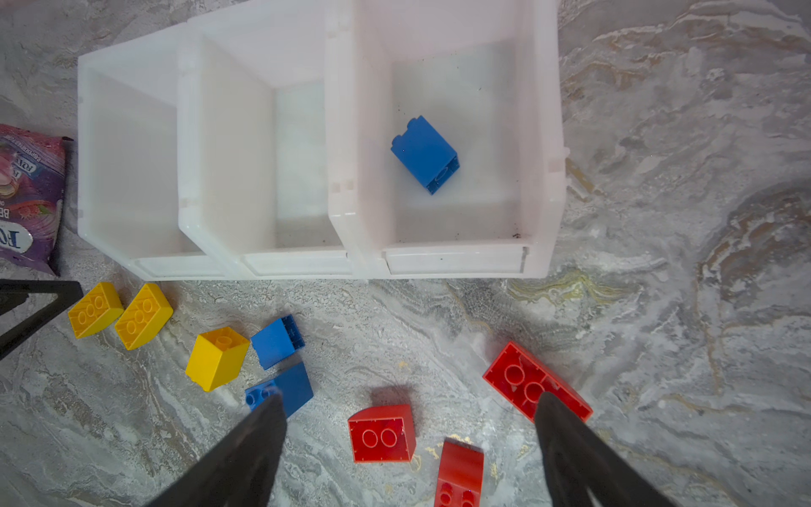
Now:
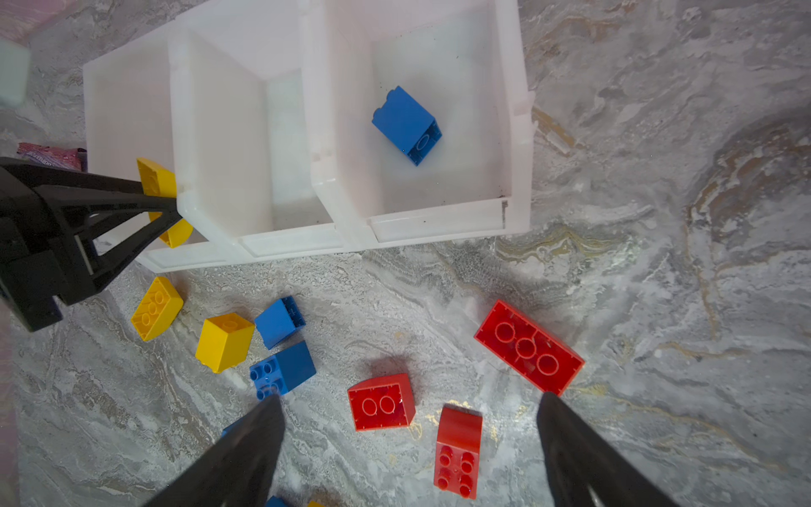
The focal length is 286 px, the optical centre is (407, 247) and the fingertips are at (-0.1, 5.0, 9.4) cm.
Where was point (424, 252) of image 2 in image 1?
[433, 282]
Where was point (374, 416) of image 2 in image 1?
[374, 448]
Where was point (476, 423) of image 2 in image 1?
[477, 460]
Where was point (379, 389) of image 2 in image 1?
[381, 421]
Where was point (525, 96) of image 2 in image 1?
[560, 151]
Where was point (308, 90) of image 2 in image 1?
[332, 117]
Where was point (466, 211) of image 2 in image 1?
[485, 254]
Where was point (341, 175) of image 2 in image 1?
[360, 206]
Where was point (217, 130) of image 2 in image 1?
[225, 142]
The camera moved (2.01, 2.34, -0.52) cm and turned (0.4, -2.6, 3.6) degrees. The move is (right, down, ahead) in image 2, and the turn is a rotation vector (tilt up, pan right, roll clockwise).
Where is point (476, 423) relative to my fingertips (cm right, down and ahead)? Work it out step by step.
Same point in image 1: (477, 460)
Lens distortion: small, but non-square pixels can throw off triangulation
Estimated depth ~ 21.9 cm
Right of the camera ~ 5.2 cm
Down from the camera ~ 12.7 cm
Offset = (right, down, depth) - fingertips = (5.2, 12.7, 21.9) - (-0.1, 5.0, 9.4) = (5.3, 7.7, 12.5) cm
Would closing now pinch that exact spot? no
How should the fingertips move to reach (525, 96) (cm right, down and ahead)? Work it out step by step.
Same point in image 1: (560, 151)
Lens distortion: small
Corrected for the turn = (560, 151) rotated by (-0.4, 2.6, -3.6) degrees = (570, 141)
Shift in x = 570 - 525 = 45 px
Pixels from centre = 570 - 407 = 163 px
Depth = (focal length * move right - pixels from centre * move ahead) / shift = (286 * 2.01 - 163 * (-0.52)) / 45 = (574.86 - (-84.76)) / 45 = 659.62 / 45 = 14.7 cm
Right of the camera ~ 6.0 cm
Down from the camera ~ -7.3 cm
Offset = (right, down, depth) - fingertips = (6.0, -7.3, 14.7) - (-0.1, 5.0, 9.4) = (6.1, -12.3, 5.3) cm
Would closing now pinch that exact spot? no
